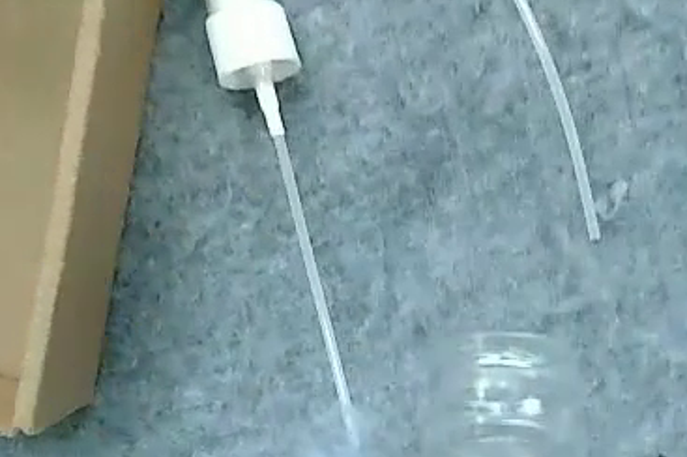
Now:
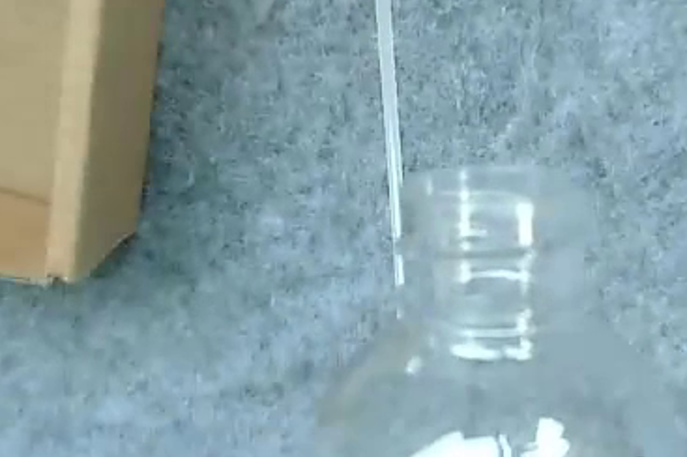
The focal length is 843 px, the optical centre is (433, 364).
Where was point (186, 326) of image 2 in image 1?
out of view
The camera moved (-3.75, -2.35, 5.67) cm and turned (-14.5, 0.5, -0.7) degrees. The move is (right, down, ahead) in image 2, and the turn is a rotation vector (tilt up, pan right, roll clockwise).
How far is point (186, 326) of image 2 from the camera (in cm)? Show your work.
In image 1: out of view, so can't triangulate
Estimated depth ≈ 20.6 cm
